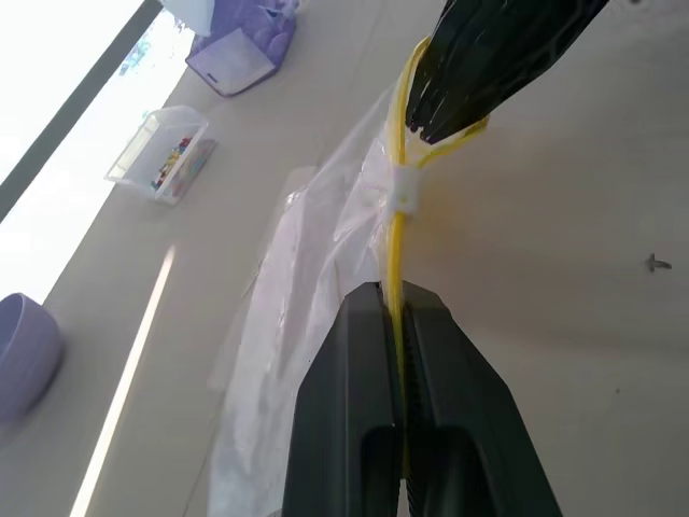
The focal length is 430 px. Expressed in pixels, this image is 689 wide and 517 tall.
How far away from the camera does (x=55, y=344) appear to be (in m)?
0.393

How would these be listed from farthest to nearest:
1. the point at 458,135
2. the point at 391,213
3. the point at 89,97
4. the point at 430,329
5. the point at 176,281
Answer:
the point at 89,97 → the point at 176,281 → the point at 458,135 → the point at 391,213 → the point at 430,329

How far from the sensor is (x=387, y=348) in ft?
0.227

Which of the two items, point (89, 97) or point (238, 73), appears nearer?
point (238, 73)

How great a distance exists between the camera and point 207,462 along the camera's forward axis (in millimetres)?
245

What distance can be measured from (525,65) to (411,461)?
9.6cm

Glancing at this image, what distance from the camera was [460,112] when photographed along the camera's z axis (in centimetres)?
11.1

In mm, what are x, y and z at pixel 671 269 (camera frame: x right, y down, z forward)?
(122, 3, 155)

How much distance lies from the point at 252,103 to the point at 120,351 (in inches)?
11.20

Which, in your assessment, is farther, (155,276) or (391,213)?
(155,276)

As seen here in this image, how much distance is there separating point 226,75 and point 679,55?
420 mm

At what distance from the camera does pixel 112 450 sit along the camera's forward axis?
0.300 m

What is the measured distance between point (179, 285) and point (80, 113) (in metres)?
0.557

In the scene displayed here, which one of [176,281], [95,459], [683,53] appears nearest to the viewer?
[683,53]

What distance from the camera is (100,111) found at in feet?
2.474

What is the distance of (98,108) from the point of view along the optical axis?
29.53 inches

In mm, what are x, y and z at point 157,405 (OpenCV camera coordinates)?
(-131, 102, 296)

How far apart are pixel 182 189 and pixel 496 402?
44.1 cm

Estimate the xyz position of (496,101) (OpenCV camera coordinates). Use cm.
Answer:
(4.0, -4.2, 11.0)

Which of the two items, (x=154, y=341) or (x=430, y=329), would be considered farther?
(x=154, y=341)

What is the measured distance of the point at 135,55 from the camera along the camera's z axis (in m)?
0.782

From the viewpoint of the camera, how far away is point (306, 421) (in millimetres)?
61
